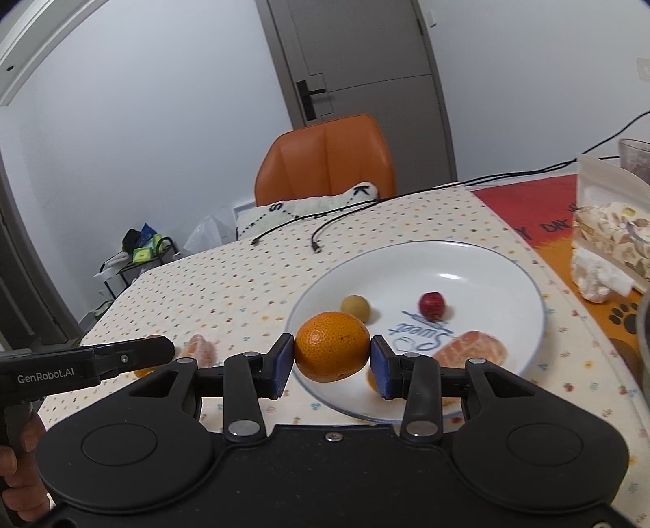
Q1. How far from the camera would you say the plate at <488, 260> is in centimetres?
A1. 25.5

Q2. Find the depth of the spot at pixel <522, 48>. Measure in centimetres.
A2. 64.7

Q3. Give me the depth of the small red fruit at <432, 305>. Measure in centimetres.
A3. 24.3

